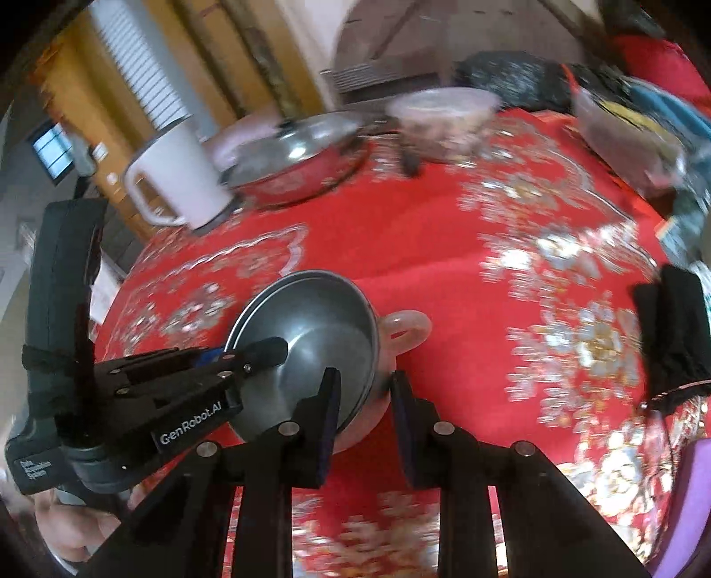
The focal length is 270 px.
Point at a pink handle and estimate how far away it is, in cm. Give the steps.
Position in the image: (413, 323)
Edges: (398, 311), (413, 348)
Size in pixels = sqrt((413 - 398)^2 + (348 - 311)^2) = 40 px
Real size ≈ 2.3 cm
Depth = focal length * real size / size in pixels = 270 * 2.3 / 40 = 15.5 cm
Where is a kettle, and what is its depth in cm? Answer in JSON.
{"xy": [173, 161], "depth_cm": 37.2}
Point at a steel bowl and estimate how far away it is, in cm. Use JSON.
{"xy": [329, 326], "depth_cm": 16.9}
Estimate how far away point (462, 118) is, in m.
0.274
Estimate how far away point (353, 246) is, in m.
0.306
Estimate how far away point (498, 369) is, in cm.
18.0
